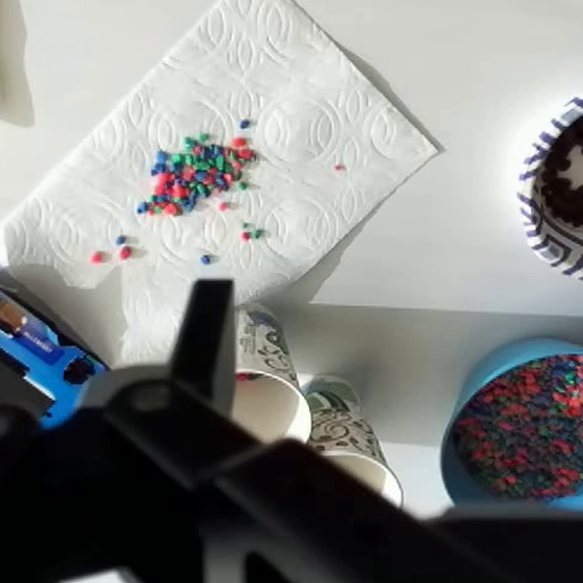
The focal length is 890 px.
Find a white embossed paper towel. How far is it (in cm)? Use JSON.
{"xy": [255, 68], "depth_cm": 59.4}
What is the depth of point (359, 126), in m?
0.616
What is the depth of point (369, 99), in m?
0.609
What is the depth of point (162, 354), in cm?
68.4
